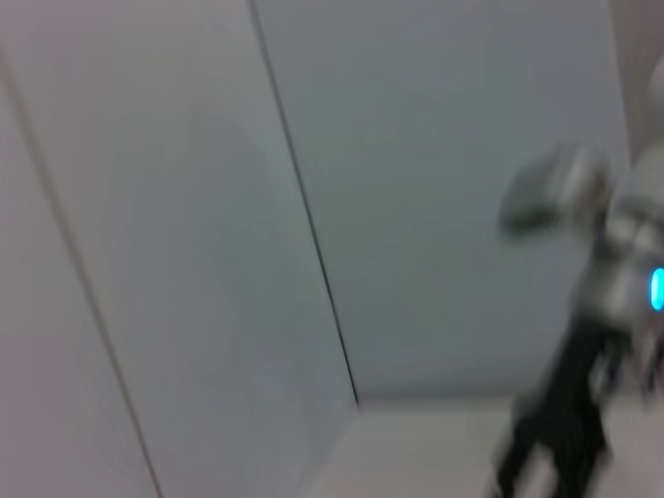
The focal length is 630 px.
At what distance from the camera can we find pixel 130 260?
0.495 metres

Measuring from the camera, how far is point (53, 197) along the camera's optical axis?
431 mm

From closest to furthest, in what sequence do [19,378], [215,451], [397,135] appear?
[19,378], [215,451], [397,135]

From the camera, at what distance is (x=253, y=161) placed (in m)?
0.707

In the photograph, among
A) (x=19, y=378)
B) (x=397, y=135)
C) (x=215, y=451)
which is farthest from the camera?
(x=397, y=135)

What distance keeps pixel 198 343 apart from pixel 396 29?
1.424 ft

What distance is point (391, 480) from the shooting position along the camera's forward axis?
717 millimetres

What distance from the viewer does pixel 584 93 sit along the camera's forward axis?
2.359 ft

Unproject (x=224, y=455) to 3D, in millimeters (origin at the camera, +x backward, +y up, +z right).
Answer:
(-592, -191, -94)

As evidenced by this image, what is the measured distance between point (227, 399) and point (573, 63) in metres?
0.522

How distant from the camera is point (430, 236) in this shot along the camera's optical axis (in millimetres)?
800

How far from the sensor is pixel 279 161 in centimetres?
76.3

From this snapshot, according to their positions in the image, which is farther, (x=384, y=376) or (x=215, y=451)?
(x=384, y=376)

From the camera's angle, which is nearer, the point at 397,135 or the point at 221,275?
the point at 221,275

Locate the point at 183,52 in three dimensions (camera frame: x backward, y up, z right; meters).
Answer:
(-0.604, 0.189, -0.135)

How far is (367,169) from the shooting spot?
796 mm

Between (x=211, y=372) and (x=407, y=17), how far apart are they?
1.512 ft

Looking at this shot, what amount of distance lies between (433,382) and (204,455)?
1.251ft

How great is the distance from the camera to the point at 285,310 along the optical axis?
73.1 cm

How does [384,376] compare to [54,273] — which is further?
[384,376]

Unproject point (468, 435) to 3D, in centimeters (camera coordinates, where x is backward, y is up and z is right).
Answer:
(-76.4, -22.1, 17.2)

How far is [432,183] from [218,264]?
12.07 inches

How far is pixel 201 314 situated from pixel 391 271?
0.321 metres
